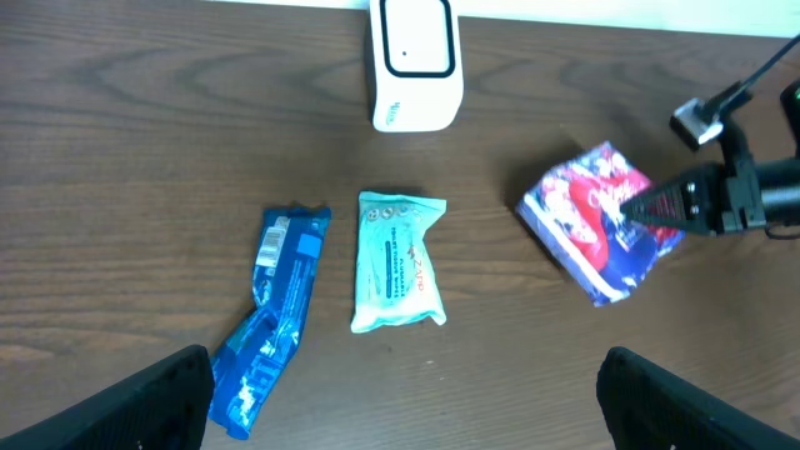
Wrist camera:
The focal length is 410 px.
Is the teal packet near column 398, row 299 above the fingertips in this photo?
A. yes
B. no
A
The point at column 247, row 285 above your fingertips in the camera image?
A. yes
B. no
A
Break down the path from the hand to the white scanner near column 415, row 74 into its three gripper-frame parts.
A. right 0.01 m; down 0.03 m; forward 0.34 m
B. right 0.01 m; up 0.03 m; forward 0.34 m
B
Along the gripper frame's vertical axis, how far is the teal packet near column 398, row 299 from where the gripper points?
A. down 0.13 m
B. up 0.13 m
A
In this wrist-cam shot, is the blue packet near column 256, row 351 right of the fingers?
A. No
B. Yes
A
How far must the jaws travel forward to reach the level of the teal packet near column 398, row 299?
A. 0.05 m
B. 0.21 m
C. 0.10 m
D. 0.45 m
B
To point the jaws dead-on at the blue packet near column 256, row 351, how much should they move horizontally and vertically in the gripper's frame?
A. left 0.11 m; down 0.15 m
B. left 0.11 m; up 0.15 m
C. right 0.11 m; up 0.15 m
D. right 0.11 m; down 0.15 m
A
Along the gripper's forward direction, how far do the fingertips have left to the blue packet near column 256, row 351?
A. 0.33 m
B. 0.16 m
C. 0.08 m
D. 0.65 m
B
